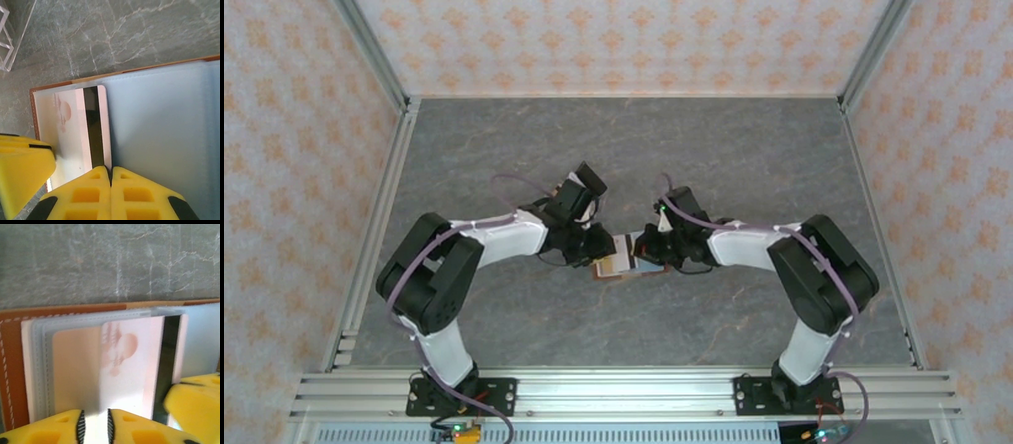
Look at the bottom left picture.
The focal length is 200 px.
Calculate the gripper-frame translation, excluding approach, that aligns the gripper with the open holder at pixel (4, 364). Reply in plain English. 0.033 m to the left and 0.034 m up, then it's aligned.
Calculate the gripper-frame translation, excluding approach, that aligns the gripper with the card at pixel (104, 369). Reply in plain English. 0.004 m to the right and 0.023 m up, then it's aligned.
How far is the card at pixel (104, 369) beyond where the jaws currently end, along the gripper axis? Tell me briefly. 0.007 m more.
